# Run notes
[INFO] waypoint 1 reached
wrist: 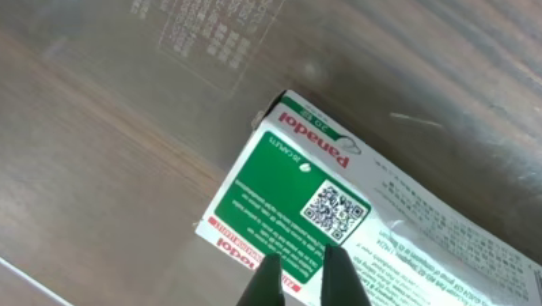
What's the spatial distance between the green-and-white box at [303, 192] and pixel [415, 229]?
0.03 m
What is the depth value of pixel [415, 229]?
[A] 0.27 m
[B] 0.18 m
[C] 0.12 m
[C] 0.12 m
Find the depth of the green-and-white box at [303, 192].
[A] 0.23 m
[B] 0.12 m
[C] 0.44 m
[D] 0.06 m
[B] 0.12 m
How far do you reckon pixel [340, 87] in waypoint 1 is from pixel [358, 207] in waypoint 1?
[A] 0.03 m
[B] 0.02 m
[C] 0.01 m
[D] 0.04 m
[D] 0.04 m
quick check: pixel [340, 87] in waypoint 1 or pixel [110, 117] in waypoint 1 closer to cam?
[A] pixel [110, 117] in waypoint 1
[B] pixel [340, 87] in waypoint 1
[B] pixel [340, 87] in waypoint 1
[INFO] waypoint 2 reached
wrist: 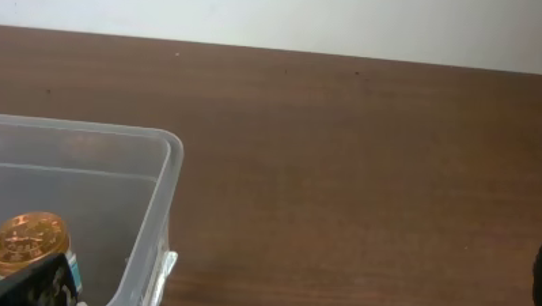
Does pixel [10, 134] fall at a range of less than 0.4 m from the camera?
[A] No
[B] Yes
[B] Yes
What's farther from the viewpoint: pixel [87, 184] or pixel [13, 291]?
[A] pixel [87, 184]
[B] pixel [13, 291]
[A] pixel [87, 184]
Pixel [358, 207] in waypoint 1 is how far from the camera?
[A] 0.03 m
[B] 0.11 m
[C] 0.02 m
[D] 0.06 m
[B] 0.11 m
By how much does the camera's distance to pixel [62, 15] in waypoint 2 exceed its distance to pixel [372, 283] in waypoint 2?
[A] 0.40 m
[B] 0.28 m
[B] 0.28 m
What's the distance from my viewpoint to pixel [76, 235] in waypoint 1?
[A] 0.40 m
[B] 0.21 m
[B] 0.21 m
